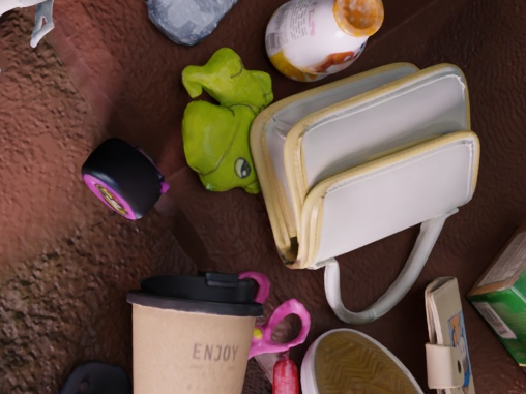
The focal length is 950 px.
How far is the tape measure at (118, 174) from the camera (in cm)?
65.7
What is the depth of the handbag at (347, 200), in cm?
69.3
